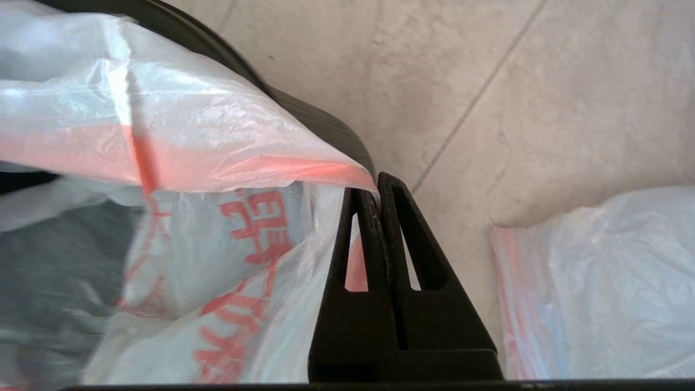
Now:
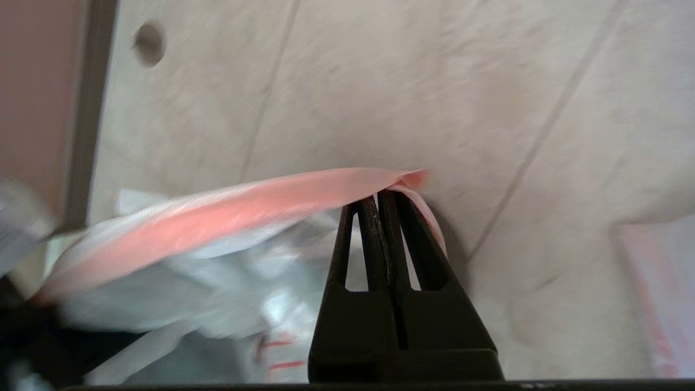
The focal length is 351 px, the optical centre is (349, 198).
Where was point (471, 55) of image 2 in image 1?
[395, 66]
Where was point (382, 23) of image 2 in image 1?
[322, 21]
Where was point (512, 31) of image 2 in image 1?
[431, 51]
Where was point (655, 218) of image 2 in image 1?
[520, 224]
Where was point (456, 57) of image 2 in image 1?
[383, 65]
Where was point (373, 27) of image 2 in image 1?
[314, 23]
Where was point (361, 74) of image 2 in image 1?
[298, 65]
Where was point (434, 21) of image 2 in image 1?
[368, 29]
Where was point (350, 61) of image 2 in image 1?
[289, 51]
